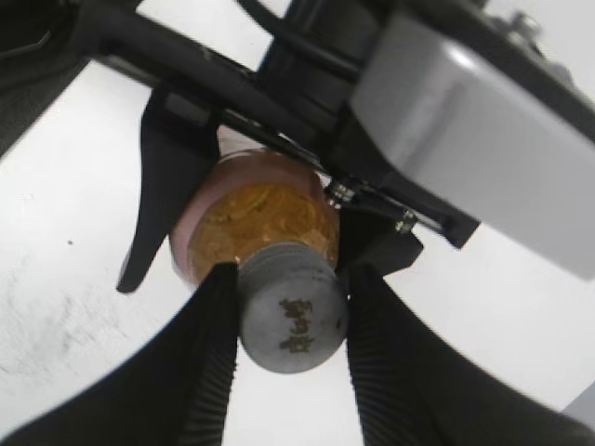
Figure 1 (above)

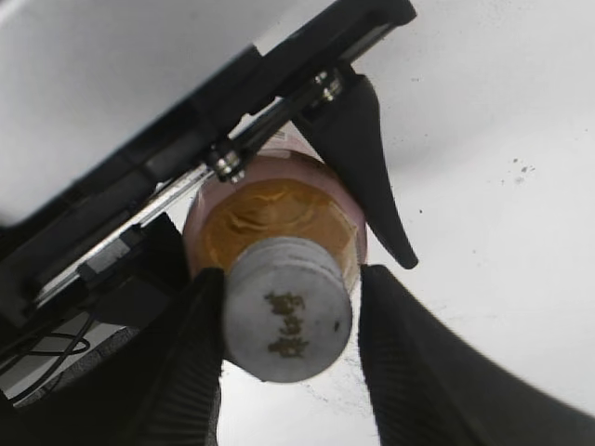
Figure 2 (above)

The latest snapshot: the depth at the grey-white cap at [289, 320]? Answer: 9.8 centimetres.
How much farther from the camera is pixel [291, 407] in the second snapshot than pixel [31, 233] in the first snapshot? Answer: 4.7 centimetres.
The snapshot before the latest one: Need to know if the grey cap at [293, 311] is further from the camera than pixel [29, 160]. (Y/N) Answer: N.
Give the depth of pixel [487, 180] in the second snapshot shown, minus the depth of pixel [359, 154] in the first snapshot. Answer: 19.4 centimetres.
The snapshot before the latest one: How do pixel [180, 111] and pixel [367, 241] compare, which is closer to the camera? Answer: Pixel [180, 111].
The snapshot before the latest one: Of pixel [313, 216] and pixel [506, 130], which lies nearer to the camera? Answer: Pixel [506, 130].
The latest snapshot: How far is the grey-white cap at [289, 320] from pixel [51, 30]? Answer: 6.8 centimetres.
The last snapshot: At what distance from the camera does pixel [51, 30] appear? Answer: 5.5 centimetres.
